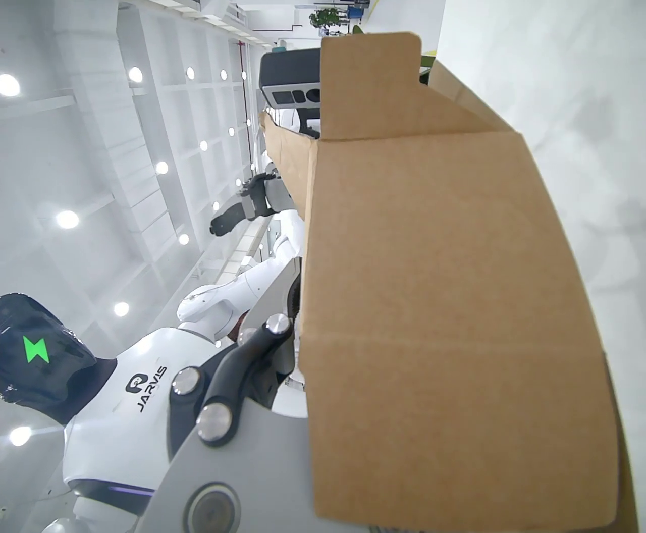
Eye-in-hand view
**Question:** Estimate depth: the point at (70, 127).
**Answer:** 118.8 inches

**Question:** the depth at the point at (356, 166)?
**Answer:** 2.8 inches

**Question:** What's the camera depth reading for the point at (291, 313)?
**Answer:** 3.7 inches

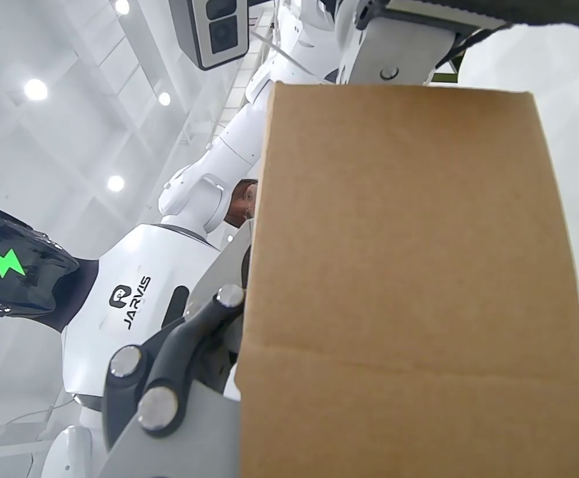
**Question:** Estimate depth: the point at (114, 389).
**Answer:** 2.6 inches

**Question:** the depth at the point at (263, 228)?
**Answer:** 2.5 inches

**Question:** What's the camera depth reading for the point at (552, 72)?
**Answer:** 10.6 inches

